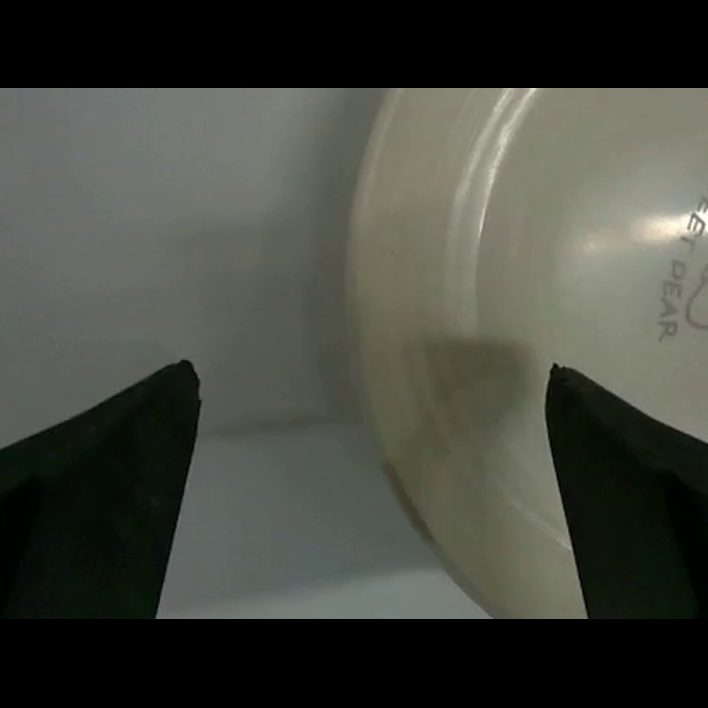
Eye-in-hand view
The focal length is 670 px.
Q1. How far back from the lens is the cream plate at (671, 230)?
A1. approx. 14.5 centimeters

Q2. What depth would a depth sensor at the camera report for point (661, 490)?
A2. approx. 8.4 centimeters

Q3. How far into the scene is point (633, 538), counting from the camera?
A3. approx. 9.4 centimeters

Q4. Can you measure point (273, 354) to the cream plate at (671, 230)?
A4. approx. 9.6 centimeters

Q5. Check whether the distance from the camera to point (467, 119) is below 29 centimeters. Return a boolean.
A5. true

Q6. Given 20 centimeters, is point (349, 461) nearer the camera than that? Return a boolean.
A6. true

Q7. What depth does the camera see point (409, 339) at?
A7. approx. 14.9 centimeters

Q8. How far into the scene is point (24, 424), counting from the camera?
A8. approx. 16.0 centimeters

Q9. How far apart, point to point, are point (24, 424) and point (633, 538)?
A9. approx. 13.3 centimeters

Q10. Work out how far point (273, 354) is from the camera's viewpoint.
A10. approx. 15.5 centimeters

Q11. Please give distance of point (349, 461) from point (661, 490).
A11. approx. 8.8 centimeters

